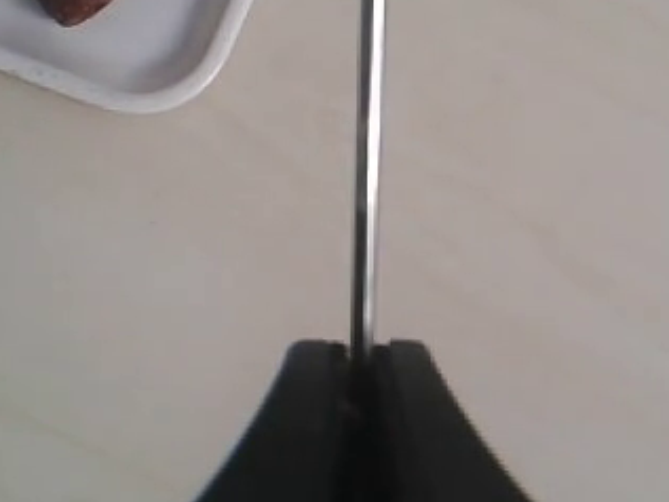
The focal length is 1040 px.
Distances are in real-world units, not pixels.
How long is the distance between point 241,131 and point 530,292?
0.108m

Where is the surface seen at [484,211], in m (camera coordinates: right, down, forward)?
(0.049, -0.013, 0.340)

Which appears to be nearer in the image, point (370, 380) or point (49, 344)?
point (370, 380)

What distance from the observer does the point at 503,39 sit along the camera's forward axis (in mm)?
345

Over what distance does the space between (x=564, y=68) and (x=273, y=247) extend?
11.4cm

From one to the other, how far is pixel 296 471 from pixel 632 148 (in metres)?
0.276

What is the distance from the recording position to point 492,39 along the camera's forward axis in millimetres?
345

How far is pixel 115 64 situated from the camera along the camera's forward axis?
34.3cm

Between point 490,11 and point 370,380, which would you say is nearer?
point 370,380

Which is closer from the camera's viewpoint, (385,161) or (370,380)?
(370,380)

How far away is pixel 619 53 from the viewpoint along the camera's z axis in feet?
1.129

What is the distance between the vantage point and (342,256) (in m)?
0.339

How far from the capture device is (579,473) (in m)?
0.333

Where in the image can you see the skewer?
(368, 45)

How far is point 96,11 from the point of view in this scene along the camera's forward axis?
33.8 cm

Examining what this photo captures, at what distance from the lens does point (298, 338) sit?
337 mm

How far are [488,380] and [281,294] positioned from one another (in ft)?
0.233

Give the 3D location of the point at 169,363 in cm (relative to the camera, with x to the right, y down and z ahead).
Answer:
(-5.2, 3.5, 33.6)
